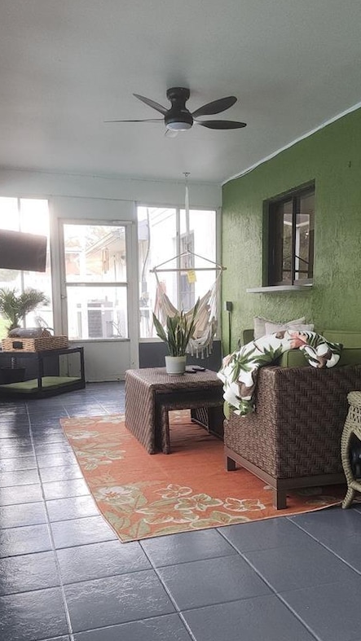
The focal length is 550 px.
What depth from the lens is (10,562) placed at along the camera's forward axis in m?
2.10

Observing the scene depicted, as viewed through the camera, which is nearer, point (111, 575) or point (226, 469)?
point (111, 575)

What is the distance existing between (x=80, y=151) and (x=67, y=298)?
1901 millimetres

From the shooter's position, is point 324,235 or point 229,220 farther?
point 229,220

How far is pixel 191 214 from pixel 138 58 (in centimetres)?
393

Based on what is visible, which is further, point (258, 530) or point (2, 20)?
point (2, 20)

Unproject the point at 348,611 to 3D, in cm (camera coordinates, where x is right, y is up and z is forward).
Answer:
(54, -94, 168)

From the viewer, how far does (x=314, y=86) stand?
4.21 metres

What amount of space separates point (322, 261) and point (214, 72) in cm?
192

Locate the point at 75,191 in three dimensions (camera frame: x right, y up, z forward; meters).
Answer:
(-1.30, 1.58, 7.07)

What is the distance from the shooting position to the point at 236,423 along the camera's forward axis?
3.06 metres

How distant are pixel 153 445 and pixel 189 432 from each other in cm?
67

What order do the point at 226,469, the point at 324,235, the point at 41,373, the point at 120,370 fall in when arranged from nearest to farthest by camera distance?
the point at 226,469 < the point at 324,235 < the point at 41,373 < the point at 120,370

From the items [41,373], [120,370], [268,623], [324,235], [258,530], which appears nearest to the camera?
[268,623]

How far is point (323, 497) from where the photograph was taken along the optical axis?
273 centimetres

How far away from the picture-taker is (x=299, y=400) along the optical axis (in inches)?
102

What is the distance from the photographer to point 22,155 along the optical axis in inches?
247

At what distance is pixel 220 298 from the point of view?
25.0 ft

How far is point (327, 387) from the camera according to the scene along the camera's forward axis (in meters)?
2.64

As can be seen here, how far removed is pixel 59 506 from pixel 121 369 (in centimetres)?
459

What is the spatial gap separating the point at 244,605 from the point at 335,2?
3.01 m

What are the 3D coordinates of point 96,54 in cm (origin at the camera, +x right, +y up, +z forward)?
(-53, 170, 372)

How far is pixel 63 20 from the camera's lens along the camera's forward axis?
3.31m
